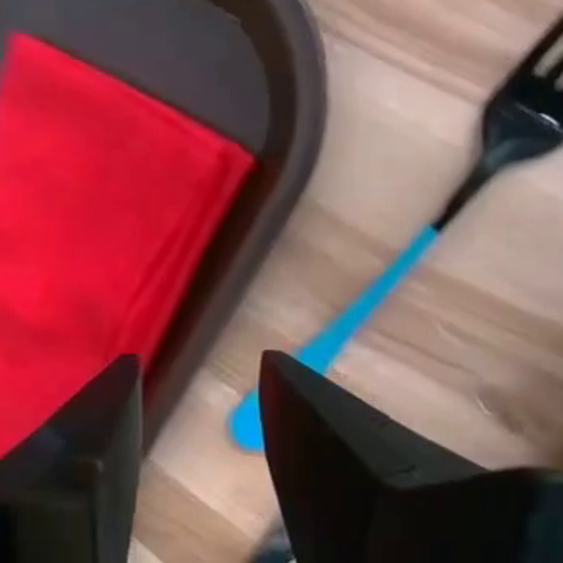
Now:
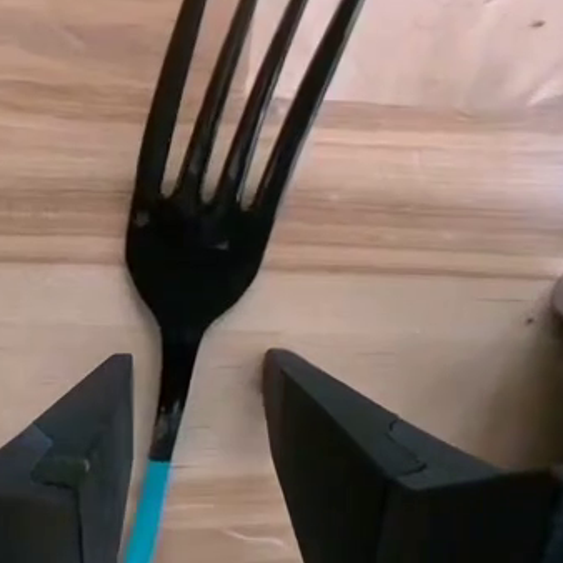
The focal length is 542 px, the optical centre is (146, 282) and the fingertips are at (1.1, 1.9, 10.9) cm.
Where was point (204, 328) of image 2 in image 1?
[502, 162]
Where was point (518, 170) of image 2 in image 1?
out of view
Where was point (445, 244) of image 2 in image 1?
out of view
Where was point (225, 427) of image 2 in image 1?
[480, 245]
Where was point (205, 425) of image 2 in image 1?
[469, 237]
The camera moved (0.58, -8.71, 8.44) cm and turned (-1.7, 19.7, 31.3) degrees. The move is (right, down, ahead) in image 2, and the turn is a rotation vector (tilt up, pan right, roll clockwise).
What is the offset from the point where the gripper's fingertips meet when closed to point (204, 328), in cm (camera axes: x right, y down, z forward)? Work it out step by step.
Same point in image 1: (502, 162)
Lens distortion: small
Corrected for the turn = (502, 162) rotated by (1.7, -19.7, -31.3) degrees = (187, 58)
Disparity in y = 58 − 328 = -270 px
Pixels from centre = 58 − 282 = -224 px
Depth = (focal length × move down − pixels from centre × move ahead) / disparity = (542 × (-8.71) − (-224) × 8.44) / (-270) = (-4720.82 − (-1890.56)) / (-270) = -2830.26 / (-270) = 10.5 cm
Right of the camera = (x − centre x) × depth / focal length = (204 − 146) × 10.5 / 542 = 1.1 cm
Down from the camera = (y − centre y) × depth / focal length = (328 − 282) × 10.5 / 542 = 0.9 cm
Offset = (right, down, depth) − fingertips = (1.1, 0.9, 10.5) − (1.1, 1.9, 10.9) = (0.0, -1.0, -0.4) cm
Between the fingers? maybe
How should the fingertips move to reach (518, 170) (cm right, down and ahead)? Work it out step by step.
Same point in image 1: out of view, so can't triangulate
Depth by eye ≈ 9.8 cm
Right of the camera = (x − centre x) × depth / focal length = (518 − 146) × 9.8 / 542 = 6.7 cm
Down from the camera = (y − centre y) × depth / focal length = (170 − 282) × 9.8 / 542 = -2.0 cm
Offset = (right, down, depth) − fingertips = (6.7, -2.0, 9.8) − (1.1, 1.9, 10.9) = (5.6, -3.9, -1.1) cm
Between the fingers? no
